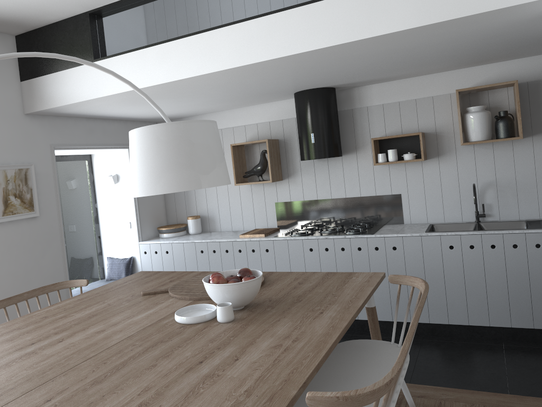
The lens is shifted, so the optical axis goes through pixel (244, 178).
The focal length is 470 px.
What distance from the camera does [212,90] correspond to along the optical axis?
13.1 ft

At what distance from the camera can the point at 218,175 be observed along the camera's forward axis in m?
1.99

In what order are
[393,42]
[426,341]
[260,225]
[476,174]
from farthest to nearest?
[260,225], [476,174], [426,341], [393,42]

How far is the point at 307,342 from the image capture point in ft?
6.08

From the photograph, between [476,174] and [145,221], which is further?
[145,221]

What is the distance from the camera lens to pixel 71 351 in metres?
2.05

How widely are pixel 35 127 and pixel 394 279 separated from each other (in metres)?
3.37

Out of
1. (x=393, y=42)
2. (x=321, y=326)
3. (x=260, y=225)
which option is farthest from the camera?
(x=260, y=225)

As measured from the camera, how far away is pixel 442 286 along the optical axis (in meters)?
3.92

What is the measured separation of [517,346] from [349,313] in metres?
2.32

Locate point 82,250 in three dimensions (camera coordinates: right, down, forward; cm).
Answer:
(-186, 83, 539)

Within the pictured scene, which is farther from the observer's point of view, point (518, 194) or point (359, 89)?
point (359, 89)

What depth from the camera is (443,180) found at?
4.39 metres

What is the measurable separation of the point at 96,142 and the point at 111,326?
2.94 metres

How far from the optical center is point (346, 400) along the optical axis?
130 cm

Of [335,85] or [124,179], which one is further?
[124,179]

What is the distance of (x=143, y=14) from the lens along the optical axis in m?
3.59

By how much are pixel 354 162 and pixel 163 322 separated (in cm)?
301

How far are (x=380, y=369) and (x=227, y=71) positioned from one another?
211 centimetres

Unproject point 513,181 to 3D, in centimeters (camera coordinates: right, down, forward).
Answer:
(238, 3, 413)

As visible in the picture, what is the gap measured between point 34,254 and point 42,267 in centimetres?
15

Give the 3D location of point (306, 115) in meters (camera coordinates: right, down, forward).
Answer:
(0.60, -0.61, 4.52)

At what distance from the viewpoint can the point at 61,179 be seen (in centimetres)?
521
